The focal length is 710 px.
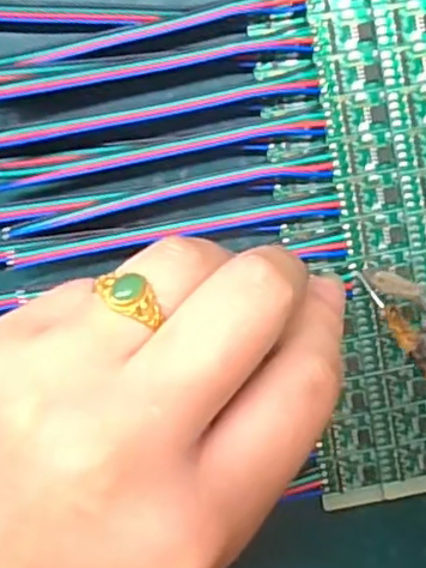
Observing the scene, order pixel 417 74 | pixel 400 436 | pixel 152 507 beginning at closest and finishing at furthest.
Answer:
pixel 152 507 < pixel 417 74 < pixel 400 436

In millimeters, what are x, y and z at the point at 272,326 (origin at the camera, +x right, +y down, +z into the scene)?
(13, 9, 151)

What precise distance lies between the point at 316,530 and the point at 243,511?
9.5 cm

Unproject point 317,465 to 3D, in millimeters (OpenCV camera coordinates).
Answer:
(33, 57, 225)

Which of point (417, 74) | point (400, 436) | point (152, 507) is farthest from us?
point (400, 436)

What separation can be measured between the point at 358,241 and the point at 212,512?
100 millimetres

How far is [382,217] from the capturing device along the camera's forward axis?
21.0cm

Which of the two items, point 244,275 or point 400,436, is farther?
point 400,436

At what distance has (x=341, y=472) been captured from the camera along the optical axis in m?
0.226

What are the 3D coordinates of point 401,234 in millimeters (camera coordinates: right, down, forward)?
(57, -15, 210)

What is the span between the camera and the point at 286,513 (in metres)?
0.229

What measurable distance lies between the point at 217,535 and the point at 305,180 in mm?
108

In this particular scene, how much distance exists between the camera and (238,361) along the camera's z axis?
146 mm

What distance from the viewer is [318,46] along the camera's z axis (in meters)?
0.200

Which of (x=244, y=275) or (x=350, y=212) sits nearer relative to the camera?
(x=244, y=275)

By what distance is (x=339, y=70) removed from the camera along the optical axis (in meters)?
0.202

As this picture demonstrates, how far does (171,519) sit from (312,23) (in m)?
0.140

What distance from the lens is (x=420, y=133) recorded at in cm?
20.2

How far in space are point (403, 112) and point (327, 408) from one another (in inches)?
3.60

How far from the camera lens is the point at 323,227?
0.211m

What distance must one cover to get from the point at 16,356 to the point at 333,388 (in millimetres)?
70

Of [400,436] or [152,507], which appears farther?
[400,436]

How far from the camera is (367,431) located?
22.4 cm
